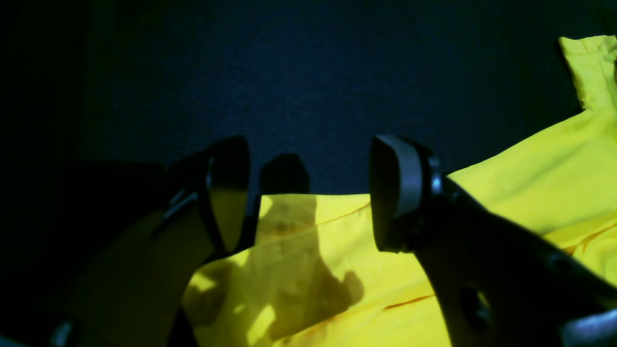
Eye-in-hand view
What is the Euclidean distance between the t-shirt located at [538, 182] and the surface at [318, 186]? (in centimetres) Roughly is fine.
They're about 19 centimetres apart.
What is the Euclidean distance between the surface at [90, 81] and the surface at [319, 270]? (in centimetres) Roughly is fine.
They're about 17 centimetres apart.
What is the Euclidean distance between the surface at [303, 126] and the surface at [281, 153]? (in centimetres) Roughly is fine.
They're about 3 centimetres apart.
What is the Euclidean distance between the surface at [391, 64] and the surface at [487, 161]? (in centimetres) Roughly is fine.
They're about 12 centimetres apart.
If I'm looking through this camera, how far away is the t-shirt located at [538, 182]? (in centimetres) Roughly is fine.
22 centimetres from the camera.
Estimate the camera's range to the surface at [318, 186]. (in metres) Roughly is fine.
That's 0.18 metres.
